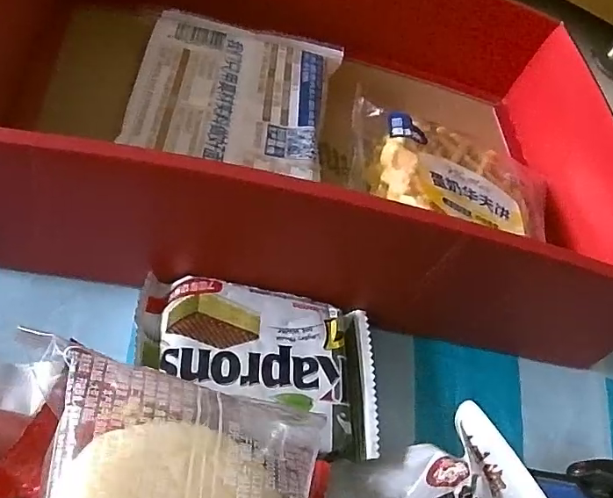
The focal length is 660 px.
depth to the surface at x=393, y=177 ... 28 cm
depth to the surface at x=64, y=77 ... 29 cm
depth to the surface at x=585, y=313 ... 25 cm
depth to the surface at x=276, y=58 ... 31 cm
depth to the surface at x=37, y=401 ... 19 cm
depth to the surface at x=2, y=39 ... 22 cm
